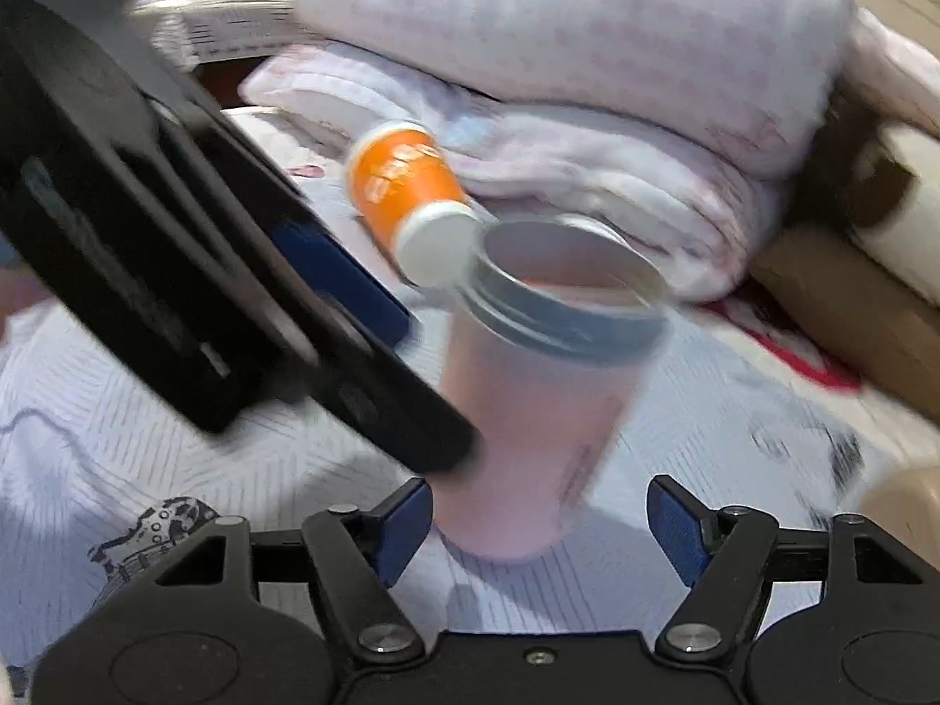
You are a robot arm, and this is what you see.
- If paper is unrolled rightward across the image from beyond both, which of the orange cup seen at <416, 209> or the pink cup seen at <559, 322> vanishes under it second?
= the pink cup
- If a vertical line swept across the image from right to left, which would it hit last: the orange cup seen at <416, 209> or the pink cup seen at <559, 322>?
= the orange cup
